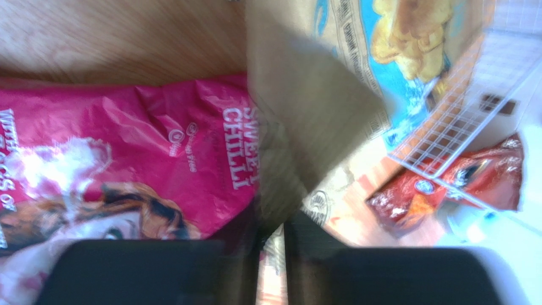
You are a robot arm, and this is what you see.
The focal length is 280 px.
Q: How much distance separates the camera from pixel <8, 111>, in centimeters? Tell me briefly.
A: The camera is separated from pixel <8, 111> by 10.8 centimeters.
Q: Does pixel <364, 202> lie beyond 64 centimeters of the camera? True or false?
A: false
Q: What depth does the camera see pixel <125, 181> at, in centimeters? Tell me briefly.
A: The camera is separated from pixel <125, 181> by 14.4 centimeters.
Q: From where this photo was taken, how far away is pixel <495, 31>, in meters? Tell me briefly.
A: The depth of pixel <495, 31> is 0.347 meters.
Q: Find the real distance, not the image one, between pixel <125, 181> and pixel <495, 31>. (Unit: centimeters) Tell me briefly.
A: distance from pixel <125, 181> to pixel <495, 31> is roughly 44.8 centimeters
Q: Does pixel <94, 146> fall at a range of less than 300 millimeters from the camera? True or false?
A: true
